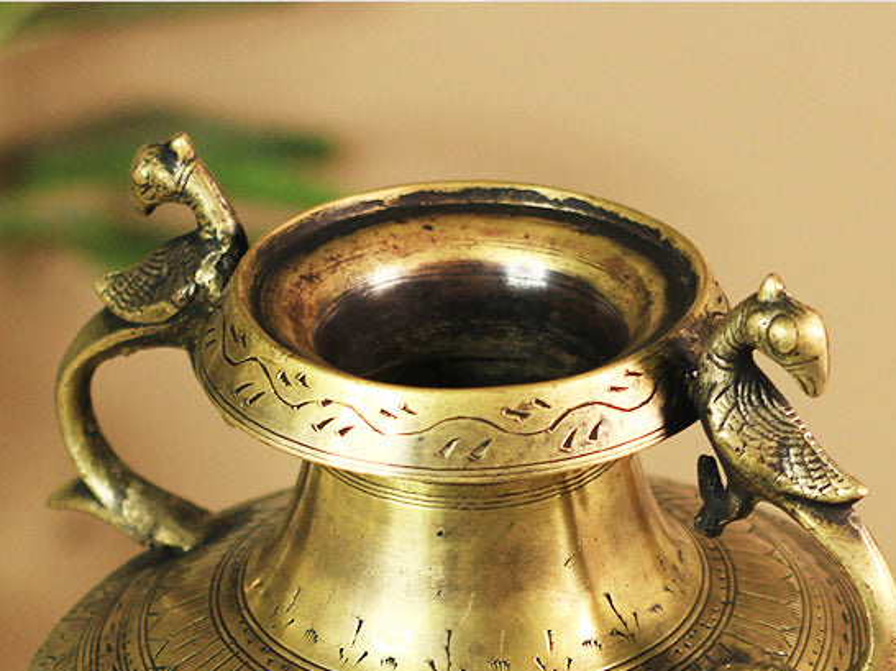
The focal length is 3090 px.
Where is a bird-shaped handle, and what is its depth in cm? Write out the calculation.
Pixel: (137, 327)
Endpoints: (110, 524), (189, 140)
Size in the image = √((189 − 110)² + (524 − 140)²) = 392 px
Physical size ≈ 8.6 cm
Distance from the camera = focal length × physical size ÷ size in the image = 3090 × 8.6 ÷ 392 = 67.8 cm
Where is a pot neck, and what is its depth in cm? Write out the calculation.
Pixel: (475, 579)
Endpoints: (245, 586), (704, 573)
Size in the image = √((704 − 245)² + (586 − 573)²) = 459 px
Physical size ≈ 9.7 cm
Distance from the camera = focal length × physical size ÷ size in the image = 3090 × 9.7 ÷ 459 = 65.3 cm
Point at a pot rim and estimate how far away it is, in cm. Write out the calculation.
Pixel: (440, 279)
Endpoints: (194, 348), (726, 309)
Size in the image = √((726 − 194)² + (348 − 309)²) = 533 px
Physical size ≈ 11.4 cm
Distance from the camera = focal length × physical size ÷ size in the image = 3090 × 11.4 ÷ 533 = 66.1 cm
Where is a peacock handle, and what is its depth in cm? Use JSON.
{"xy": [808, 497], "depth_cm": 62.0}
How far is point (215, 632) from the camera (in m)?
0.679
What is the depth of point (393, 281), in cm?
67.9
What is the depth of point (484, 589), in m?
0.648
